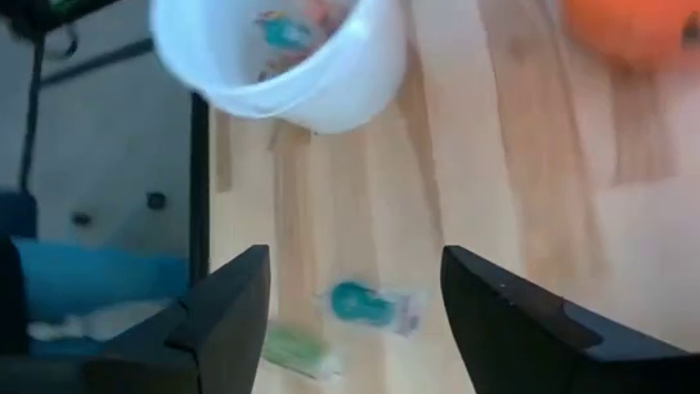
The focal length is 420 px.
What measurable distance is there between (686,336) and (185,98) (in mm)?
1554

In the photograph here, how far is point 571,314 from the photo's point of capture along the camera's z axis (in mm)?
71

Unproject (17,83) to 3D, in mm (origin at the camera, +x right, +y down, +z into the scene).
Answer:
(-1627, -557, 1944)

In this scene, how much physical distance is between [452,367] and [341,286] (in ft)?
0.278

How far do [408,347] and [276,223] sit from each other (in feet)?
0.428

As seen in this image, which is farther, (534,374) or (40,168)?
(40,168)

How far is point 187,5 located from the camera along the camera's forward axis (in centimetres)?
26.0

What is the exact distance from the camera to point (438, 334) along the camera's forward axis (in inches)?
10.31

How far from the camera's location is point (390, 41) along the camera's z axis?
253 mm

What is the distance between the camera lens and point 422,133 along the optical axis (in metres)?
0.292

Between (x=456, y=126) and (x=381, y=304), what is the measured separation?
12.8cm

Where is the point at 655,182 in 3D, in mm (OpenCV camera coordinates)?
(168, -8, 238)

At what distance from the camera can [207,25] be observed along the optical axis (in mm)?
275

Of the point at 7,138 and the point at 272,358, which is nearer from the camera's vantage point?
the point at 272,358

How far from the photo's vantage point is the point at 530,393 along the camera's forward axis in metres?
0.071

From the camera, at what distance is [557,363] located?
0.064 metres

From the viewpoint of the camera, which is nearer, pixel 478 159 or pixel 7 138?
pixel 478 159

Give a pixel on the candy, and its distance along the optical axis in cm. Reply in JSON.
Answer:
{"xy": [371, 307], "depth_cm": 27.5}
